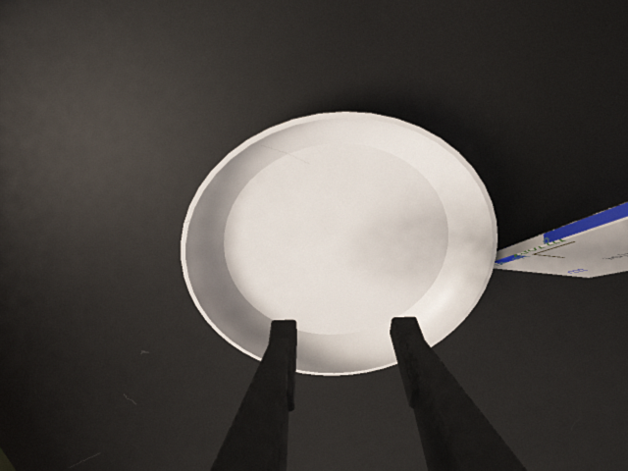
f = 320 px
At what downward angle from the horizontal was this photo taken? 60°
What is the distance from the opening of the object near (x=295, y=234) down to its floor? 0.016 meters
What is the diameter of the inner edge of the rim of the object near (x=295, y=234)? 0.130 meters
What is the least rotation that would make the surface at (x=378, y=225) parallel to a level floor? 0°
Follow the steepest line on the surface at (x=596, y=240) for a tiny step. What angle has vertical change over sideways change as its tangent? 43°
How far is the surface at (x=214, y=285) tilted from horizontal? 43°
